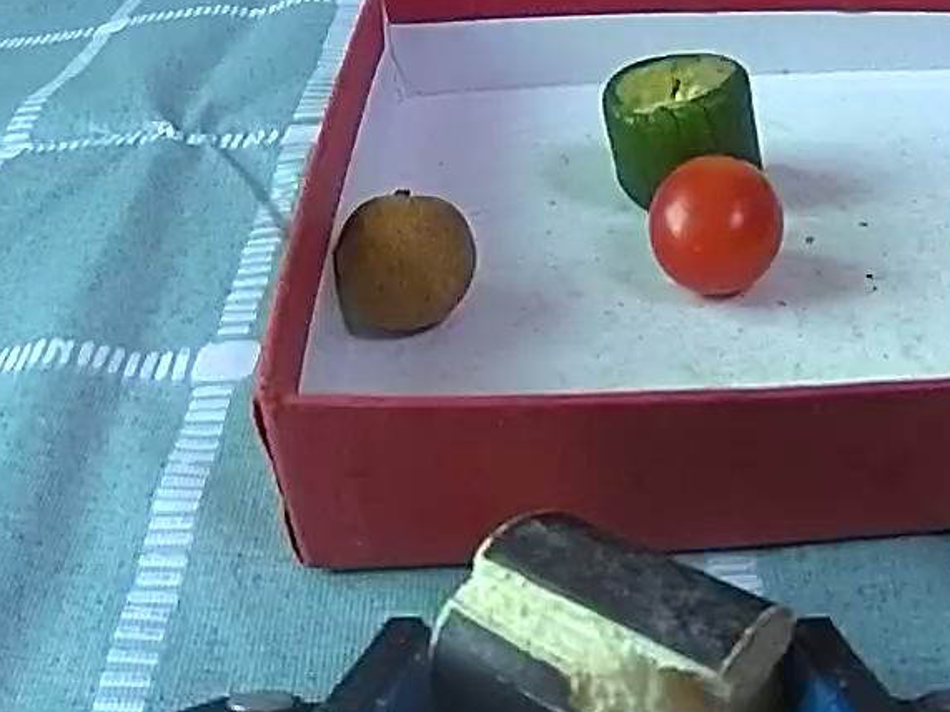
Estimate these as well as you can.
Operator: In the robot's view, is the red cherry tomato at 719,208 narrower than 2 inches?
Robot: yes
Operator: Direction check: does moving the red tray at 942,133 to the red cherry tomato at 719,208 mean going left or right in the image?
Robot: left
